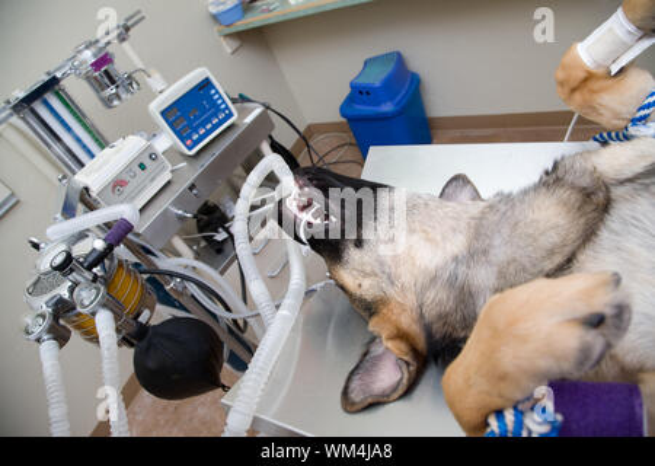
Prompt: In this picture, how far from the camera is the spot at pixel (476, 133)?
Response: The picture puts the spot at pixel (476, 133) at a depth of 233 centimeters.

Prompt: How far away does the blue trash bin sit from the point where this was shot?
Response: In camera coordinates, the blue trash bin has a depth of 197 centimeters.

Prompt: Which one's further back, the black rebreathing bag @ (179, 358) or the white breathing tube @ (264, 297)?
Response: As for the black rebreathing bag @ (179, 358) and the white breathing tube @ (264, 297), the farther away is the white breathing tube.

Prompt: the spot at pixel (510, 259) vs the plastic bin lid @ (380, 108), which is further away
Response: Of the spot at pixel (510, 259) and the plastic bin lid @ (380, 108), the more distant from the viewpoint is the plastic bin lid @ (380, 108).

Prompt: Which of the spot at pixel (389, 380) and the spot at pixel (508, 47) is at the front, depth-wise?
Response: Of the spot at pixel (389, 380) and the spot at pixel (508, 47), the shallower in depth is the spot at pixel (389, 380).

Prompt: Estimate, in the real 3D scene, the distance from the plastic bin lid @ (380, 108) to the white breathing tube @ (264, 297).
Response: The distance from the plastic bin lid @ (380, 108) to the white breathing tube @ (264, 297) is 130 centimeters.

